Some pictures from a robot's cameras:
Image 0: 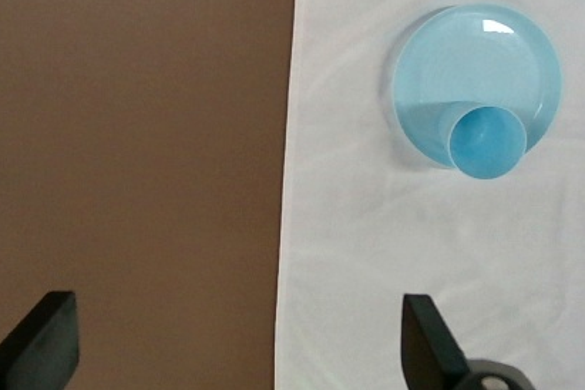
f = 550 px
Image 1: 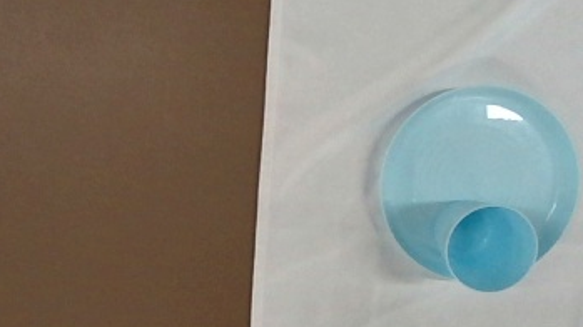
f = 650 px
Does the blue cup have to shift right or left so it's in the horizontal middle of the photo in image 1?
Left
